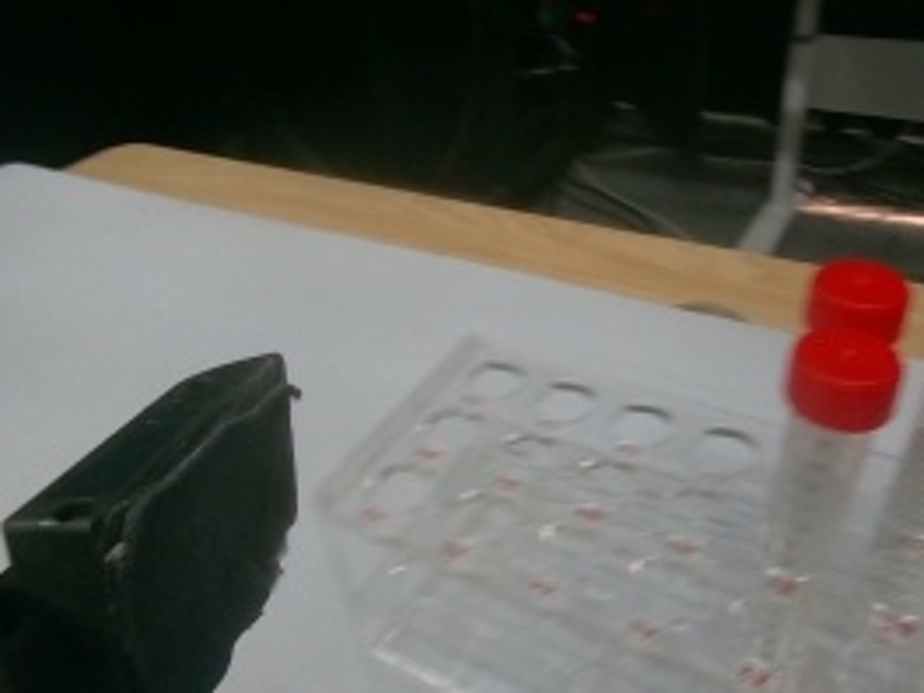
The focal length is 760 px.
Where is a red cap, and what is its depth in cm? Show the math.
Location: (845, 362)
Opposite edges: (793, 366), (895, 392)
Span in pixels = √((895 − 793)² + (392 − 366)²) = 105 px
True span ≈ 1.8 cm
Distance = focal length × true span / span in pixels = 760 × 1.8 / 105 = 13.0 cm
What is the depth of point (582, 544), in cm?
18.4
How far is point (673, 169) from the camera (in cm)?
196.5
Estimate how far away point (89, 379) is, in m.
0.362
